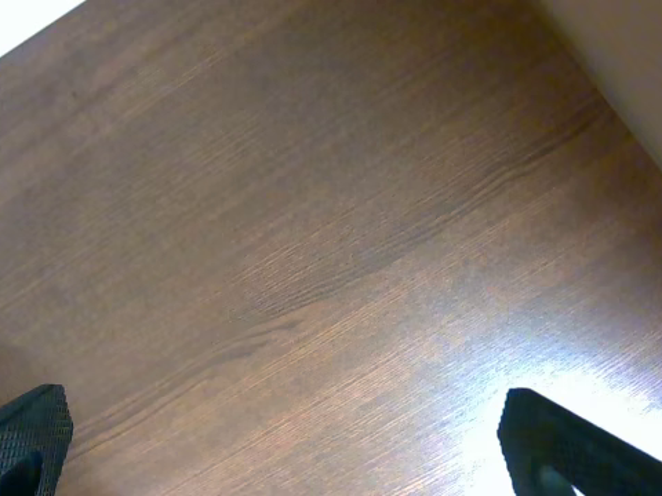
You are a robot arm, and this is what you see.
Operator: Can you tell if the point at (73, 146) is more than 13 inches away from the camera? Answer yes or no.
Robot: yes
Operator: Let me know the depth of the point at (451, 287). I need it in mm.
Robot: 448 millimeters
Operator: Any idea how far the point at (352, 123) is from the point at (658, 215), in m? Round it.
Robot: 0.31 meters
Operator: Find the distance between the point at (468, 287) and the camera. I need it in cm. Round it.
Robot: 45 centimeters
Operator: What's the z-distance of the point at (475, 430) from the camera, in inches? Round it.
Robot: 17 inches
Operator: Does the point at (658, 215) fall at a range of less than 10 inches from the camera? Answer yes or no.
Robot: no
